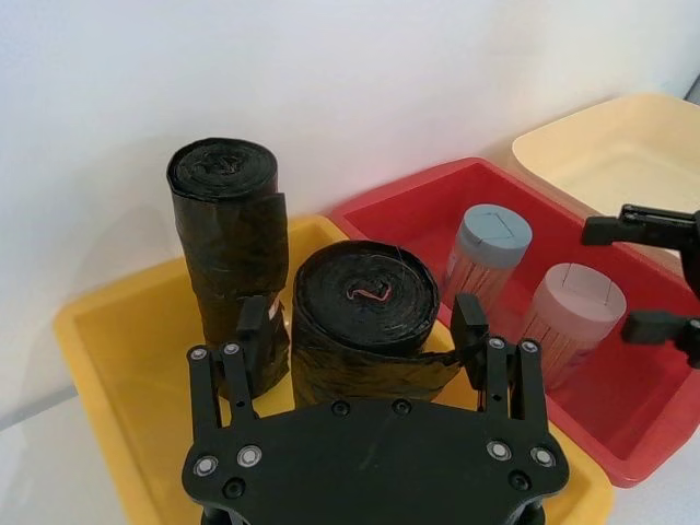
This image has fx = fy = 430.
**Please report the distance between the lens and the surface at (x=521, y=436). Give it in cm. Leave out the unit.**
10.3

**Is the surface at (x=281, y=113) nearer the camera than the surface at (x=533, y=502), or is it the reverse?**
surface at (x=533, y=502)

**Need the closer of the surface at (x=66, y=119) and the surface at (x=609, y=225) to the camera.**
surface at (x=66, y=119)

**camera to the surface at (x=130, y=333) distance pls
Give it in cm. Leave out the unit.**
25.8

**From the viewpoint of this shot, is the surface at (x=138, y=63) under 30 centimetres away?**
yep

